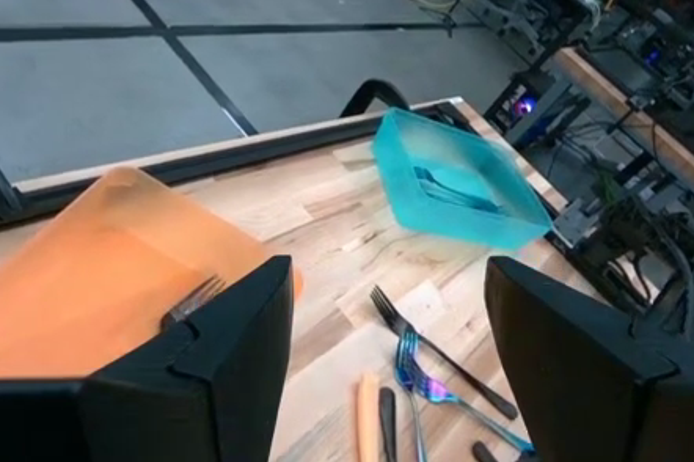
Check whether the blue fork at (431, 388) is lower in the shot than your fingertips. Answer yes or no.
Yes
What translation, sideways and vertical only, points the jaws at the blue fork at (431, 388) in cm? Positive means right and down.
[+7.6, +30.7]
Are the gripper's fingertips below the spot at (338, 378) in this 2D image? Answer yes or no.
No
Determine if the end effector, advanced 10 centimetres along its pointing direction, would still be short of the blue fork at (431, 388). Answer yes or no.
Yes
